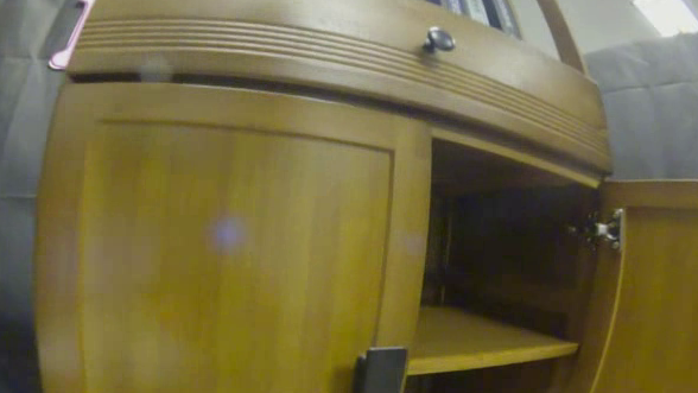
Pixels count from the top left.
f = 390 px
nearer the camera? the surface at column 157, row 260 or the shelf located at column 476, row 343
the surface at column 157, row 260
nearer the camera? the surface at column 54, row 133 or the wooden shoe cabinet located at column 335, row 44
the surface at column 54, row 133
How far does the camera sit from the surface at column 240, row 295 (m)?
Roughly 0.252 metres from the viewpoint.
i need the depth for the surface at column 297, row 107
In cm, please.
28.9 centimetres from the camera.
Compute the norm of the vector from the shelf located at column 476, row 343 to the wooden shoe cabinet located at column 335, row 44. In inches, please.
15.3 inches
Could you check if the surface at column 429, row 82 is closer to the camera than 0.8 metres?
yes
